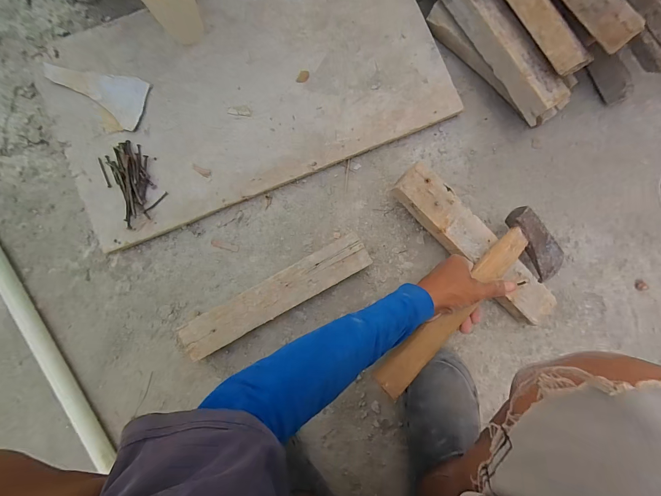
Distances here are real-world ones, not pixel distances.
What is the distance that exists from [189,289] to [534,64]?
624 millimetres

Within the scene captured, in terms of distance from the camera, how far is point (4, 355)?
47.6 centimetres

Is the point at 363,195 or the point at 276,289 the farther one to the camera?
the point at 363,195

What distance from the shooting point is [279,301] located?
0.457m

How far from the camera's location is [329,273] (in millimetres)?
465

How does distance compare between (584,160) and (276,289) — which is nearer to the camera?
(276,289)

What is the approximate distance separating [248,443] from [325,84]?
1.646ft

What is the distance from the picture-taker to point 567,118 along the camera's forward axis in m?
0.518

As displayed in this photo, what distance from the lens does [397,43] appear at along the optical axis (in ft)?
1.675

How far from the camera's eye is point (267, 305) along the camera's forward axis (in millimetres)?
457

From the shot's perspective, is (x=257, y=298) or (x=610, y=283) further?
(x=610, y=283)

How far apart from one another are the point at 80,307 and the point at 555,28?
795 millimetres

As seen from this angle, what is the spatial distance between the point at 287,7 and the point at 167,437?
617mm

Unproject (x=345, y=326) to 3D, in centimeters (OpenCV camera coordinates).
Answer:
(1.6, 8.4, 33.2)

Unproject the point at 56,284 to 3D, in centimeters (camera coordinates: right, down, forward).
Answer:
(-43.2, 5.7, 48.5)

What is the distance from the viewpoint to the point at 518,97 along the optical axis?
46.2cm

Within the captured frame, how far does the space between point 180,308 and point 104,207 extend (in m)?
0.194

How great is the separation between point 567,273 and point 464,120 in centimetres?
30.6

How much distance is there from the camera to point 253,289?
0.456m

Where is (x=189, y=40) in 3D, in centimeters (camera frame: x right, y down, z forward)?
(-22.7, -33.4, 49.4)

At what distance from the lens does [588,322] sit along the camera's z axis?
0.499 meters
